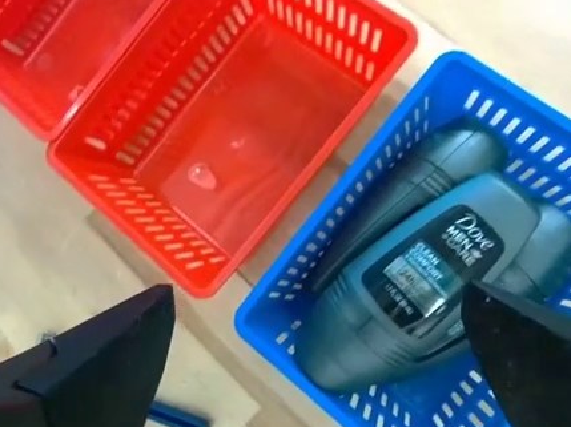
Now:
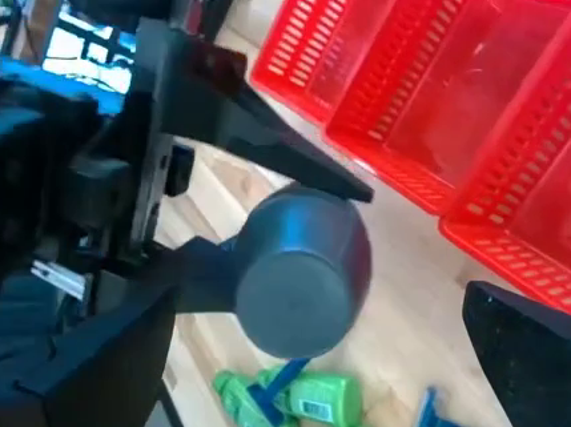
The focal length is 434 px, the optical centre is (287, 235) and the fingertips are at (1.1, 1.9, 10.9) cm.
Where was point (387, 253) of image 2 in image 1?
[21, 189]
